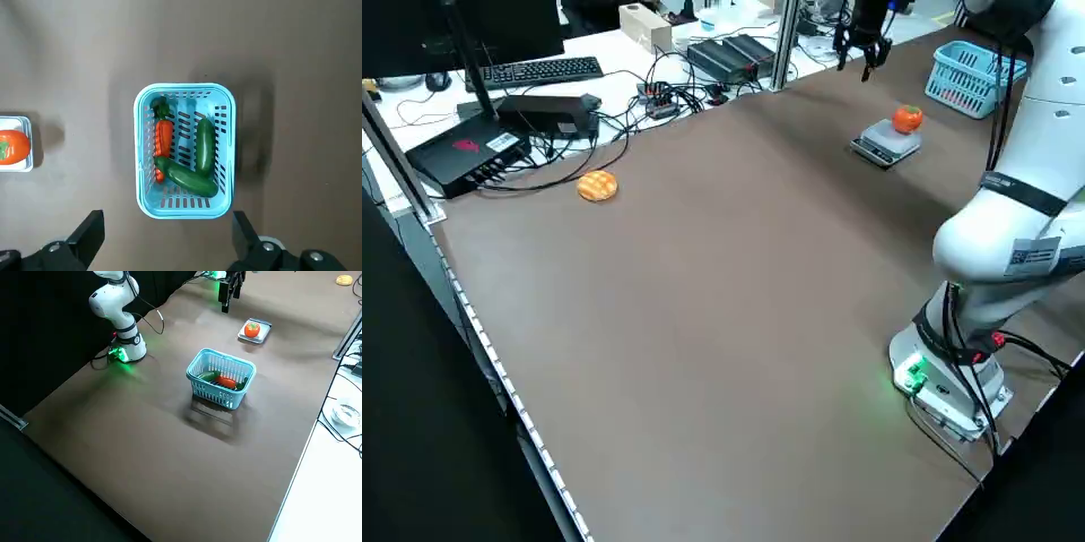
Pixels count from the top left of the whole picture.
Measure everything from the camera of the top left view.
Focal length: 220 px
Can you tell how far the carrot at <162, 141> is from the camera (meters)?
0.55

How far are the spot at <51, 40> and the carrot at <162, 141> from each other (meters)?
0.39

Which is farther out, the spot at <265, 69> or the spot at <212, 210>?
spot at <265, 69>

What depth does the camera see the spot at <51, 40> at (meters)?
0.55

Quick one: depth of the spot at <50, 131> (meters)?
0.58

